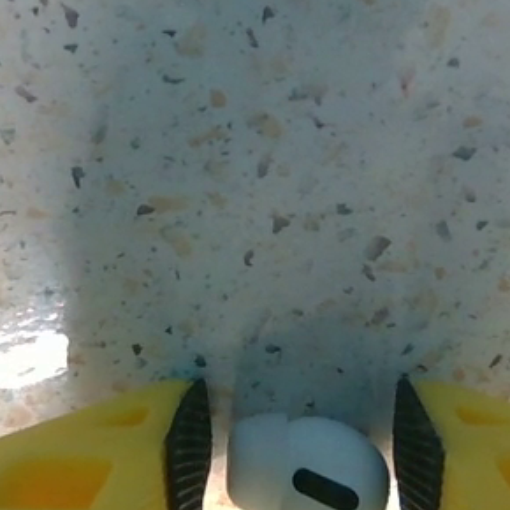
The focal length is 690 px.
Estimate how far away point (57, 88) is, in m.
0.079
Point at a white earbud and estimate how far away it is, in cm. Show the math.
Location: (306, 477)
Edges: (235, 500), (385, 464)
Size in pixels = √((385 − 235)² + (500 − 464)²) = 154 px
Real size ≈ 2.0 cm
Distance from the camera = focal length × real size / size in pixels = 690 × 2.0 / 154 = 9.0 cm
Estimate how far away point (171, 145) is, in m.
0.081
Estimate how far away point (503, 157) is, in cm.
8.2
